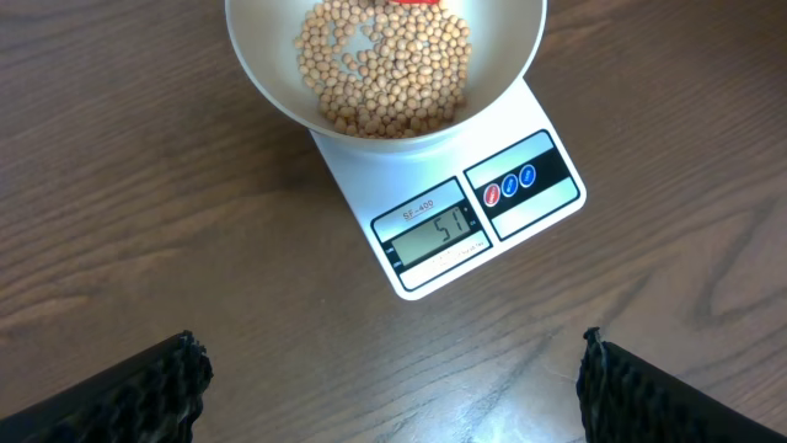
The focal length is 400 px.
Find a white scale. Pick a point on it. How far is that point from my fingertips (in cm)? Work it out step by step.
Where the fingertips would meet: pixel (393, 363), depth ≈ 9.5 cm
White scale: pixel (451, 202), depth ≈ 27.3 cm
Forward = object depth − fingertip depth = 27.3 − 9.5 = 17.8 cm
Right of the fingertips ≈ 3.8 cm
Down from the fingertips ≈ -4.7 cm
Total distance = √(forward² + right² + down²) = √(17.8² + 3.8² + (-4.7)²) = 18.8 cm
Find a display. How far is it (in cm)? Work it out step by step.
Position in the image: (446, 228)
Edge pixels: (397, 252), (464, 218)
Size in the image = √((464 − 397)² + (252 − 218)²) = 75 px
Actual size ≈ 5.1 cm
Distance from the camera = focal length × actual size / size in the image = 400 × 5.1 / 75 = 27.2 cm
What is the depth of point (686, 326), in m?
0.278
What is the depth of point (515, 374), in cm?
27.3
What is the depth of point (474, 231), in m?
0.273
